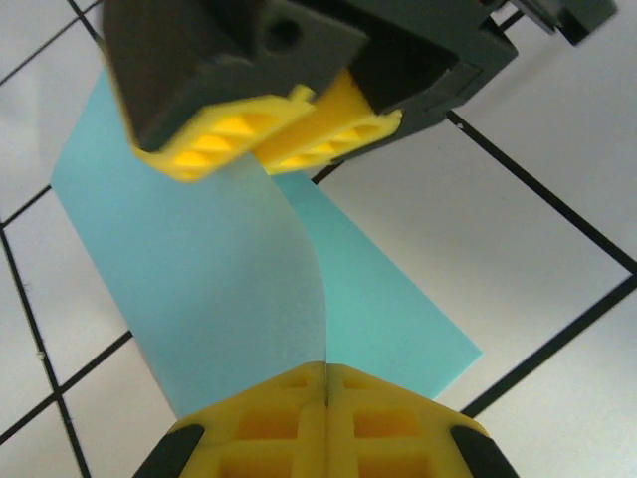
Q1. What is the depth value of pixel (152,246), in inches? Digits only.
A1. 6.9

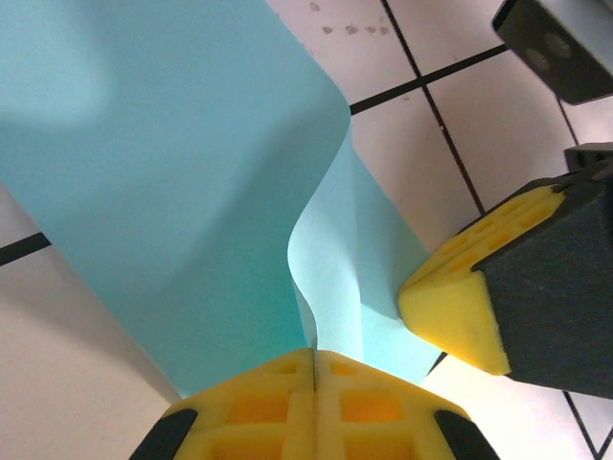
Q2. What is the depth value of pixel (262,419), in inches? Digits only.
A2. 2.9

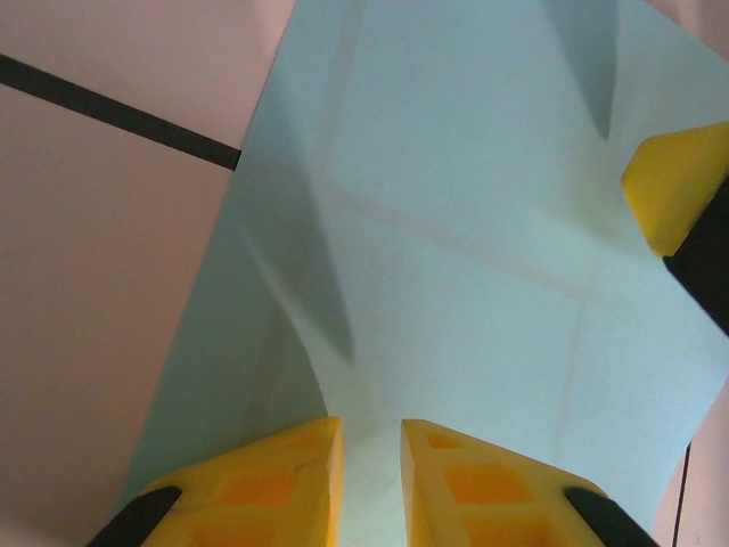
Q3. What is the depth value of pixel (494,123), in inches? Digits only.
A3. 4.6

